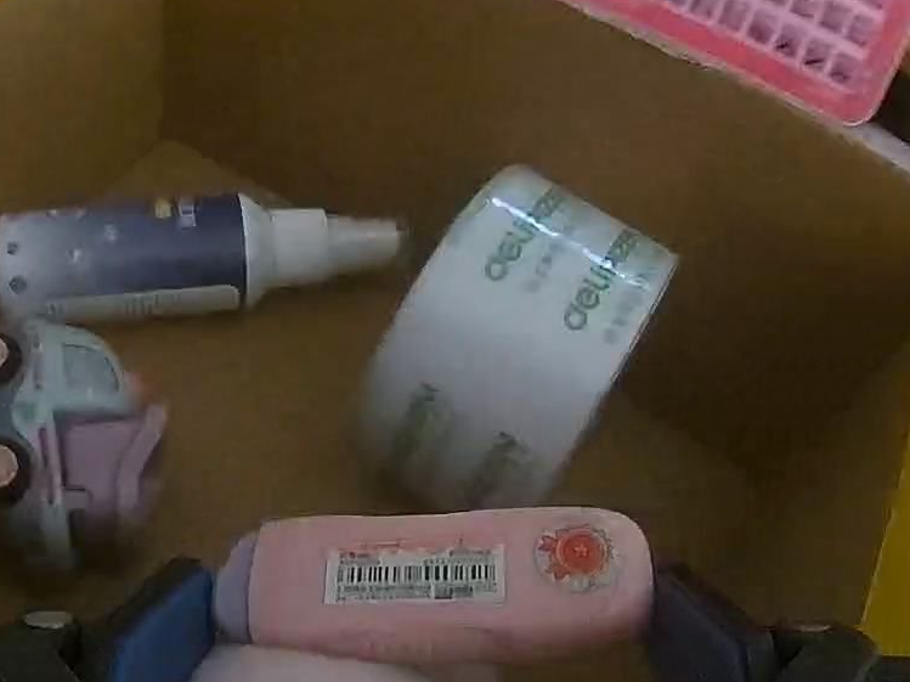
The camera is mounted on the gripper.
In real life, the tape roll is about 7.7 centimetres long.
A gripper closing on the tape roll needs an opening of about 4.5 centimetres.
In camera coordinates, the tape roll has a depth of 18.3 centimetres.
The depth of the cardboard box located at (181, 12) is 25.6 centimetres.
